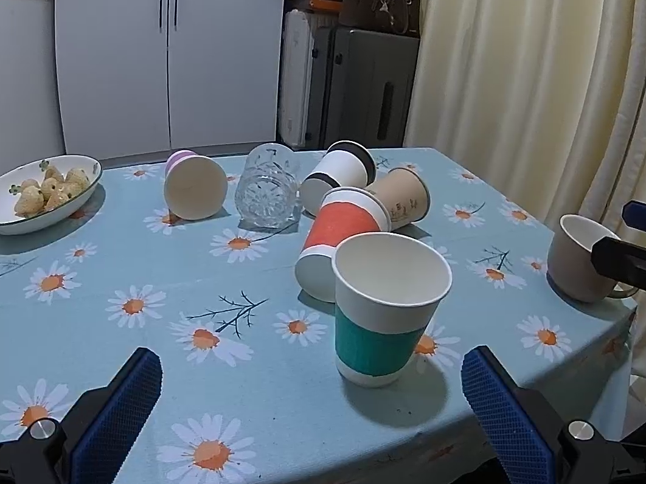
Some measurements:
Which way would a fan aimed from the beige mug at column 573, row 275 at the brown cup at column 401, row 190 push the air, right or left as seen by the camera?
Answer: left
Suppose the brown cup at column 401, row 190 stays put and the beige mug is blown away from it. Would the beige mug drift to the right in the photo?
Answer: yes
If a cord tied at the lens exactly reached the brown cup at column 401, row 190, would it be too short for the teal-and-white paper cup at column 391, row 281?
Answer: no
